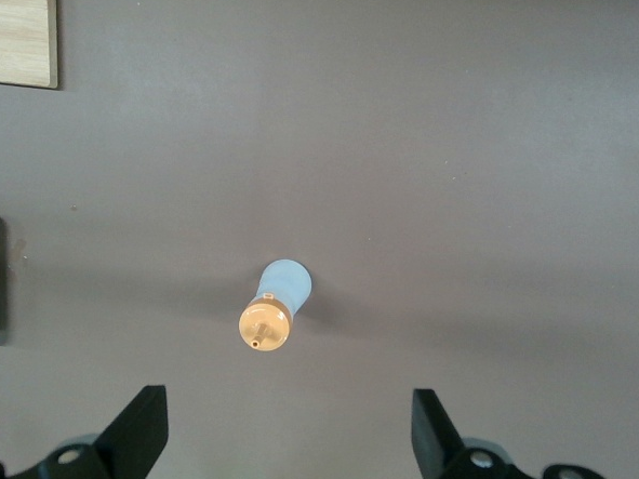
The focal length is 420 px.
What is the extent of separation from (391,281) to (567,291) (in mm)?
237

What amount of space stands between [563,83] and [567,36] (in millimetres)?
54

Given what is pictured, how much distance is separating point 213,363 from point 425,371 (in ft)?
1.021

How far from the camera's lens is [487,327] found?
1.901 ft

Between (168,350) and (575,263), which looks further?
(168,350)

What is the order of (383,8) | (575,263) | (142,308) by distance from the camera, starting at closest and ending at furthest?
(383,8) → (575,263) → (142,308)

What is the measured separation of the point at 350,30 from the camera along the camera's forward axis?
0.516m

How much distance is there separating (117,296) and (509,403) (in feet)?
1.946

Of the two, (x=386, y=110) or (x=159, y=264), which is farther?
(x=159, y=264)

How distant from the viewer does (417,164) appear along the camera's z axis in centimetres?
54.3

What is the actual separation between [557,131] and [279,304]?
1.333ft

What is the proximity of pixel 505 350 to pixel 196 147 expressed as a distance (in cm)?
51.0

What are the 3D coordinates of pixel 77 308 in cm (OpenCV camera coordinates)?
(-36.0, 10.3, 61.7)

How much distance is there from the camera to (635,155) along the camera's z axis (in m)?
0.522

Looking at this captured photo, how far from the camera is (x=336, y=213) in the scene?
563 mm

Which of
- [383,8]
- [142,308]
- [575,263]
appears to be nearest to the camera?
[383,8]

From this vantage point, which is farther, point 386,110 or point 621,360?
point 621,360

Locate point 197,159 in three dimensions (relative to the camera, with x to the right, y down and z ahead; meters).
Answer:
(-0.163, -0.107, 0.560)

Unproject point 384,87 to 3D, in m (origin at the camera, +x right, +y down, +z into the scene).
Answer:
(0.081, -0.191, 0.526)

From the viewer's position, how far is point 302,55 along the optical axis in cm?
52.6

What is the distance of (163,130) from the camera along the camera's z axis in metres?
0.556

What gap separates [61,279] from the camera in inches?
23.98

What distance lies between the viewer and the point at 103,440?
0.373ft
